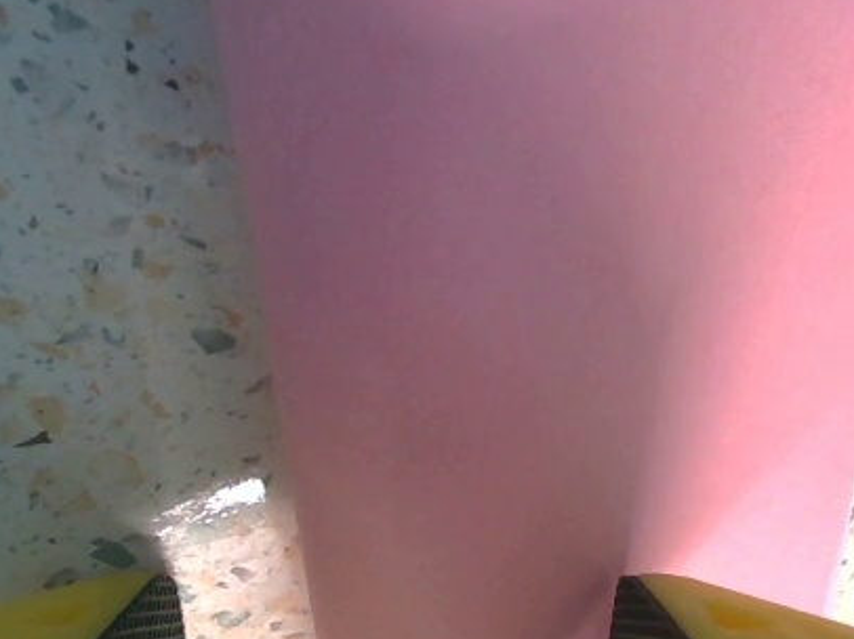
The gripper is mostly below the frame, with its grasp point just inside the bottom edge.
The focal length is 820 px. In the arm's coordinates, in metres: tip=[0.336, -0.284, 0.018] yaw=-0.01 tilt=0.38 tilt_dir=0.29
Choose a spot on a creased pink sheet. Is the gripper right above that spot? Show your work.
Creased pink sheet: pixel (566, 62)
Where the gripper would land: (378, 580)
Gap right in the picture: about 0.019 m
Gap up in the picture: about 0.059 m
Picture right, in the arm's axes = (cos(yaw), sin(yaw)) = (cos(-0.01), sin(-0.01)) = (1.000, -0.010)
Picture up, in the arm's axes = (-sin(yaw), cos(yaw)) = (0.010, 1.000)
Move = gap right * picture right + gap up * picture up = 0.019 * (1.000, -0.010) + 0.059 * (0.010, 1.000) = (0.020, 0.059) m
Goal = tip + move = (0.336, -0.284) + (0.020, 0.059) = (0.356, -0.225) m
Length of the move = sqrt(0.020^2 + 0.059^2) = 0.062 m
Lined up (within 0.02 m)? 0.062 >= 0.02, so no
